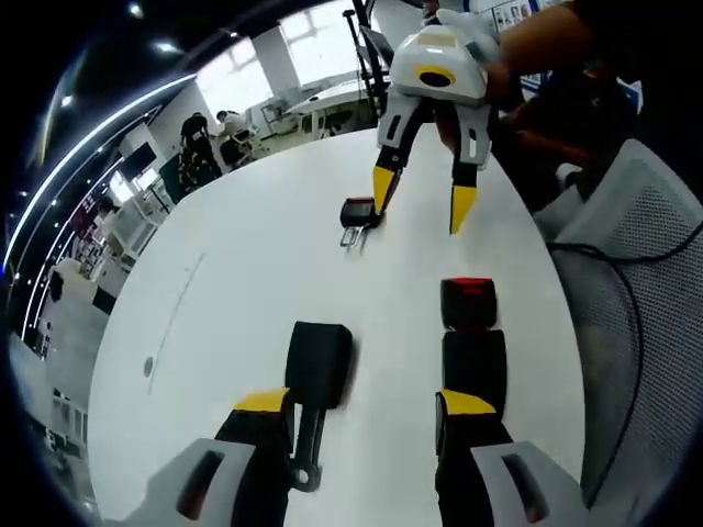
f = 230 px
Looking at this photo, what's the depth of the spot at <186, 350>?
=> 25.0 centimetres.
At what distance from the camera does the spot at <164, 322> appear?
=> 29.9 centimetres.
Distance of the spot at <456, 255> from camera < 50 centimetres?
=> Yes.
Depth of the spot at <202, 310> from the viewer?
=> 28.6 centimetres.
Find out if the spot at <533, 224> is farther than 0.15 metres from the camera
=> Yes.
